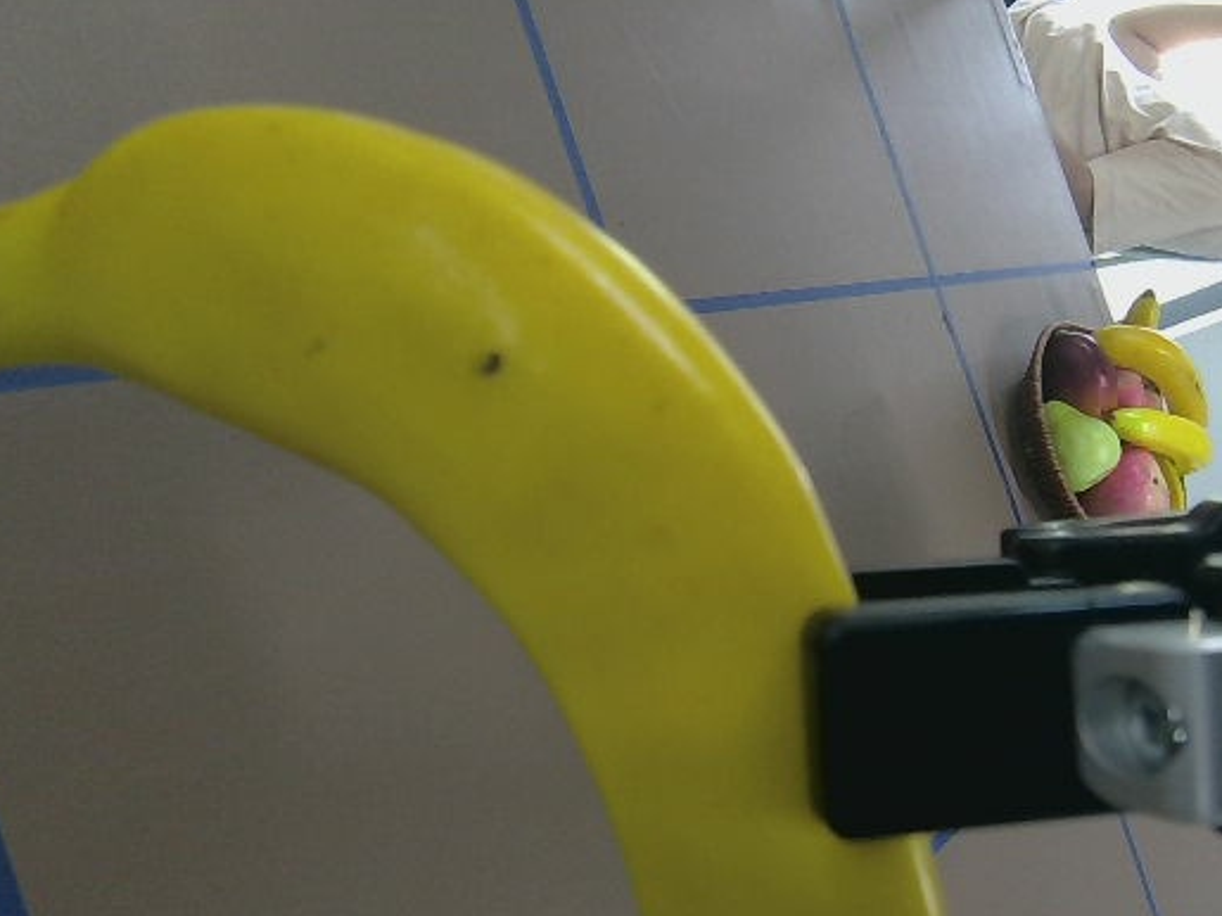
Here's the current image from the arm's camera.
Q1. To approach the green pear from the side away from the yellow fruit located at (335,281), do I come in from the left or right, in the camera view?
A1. Right.

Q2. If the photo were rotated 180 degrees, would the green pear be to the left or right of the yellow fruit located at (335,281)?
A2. Left.

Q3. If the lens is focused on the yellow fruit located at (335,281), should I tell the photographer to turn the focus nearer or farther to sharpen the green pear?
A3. Farther.

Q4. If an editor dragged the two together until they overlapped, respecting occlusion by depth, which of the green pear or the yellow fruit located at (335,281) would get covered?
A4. The green pear.

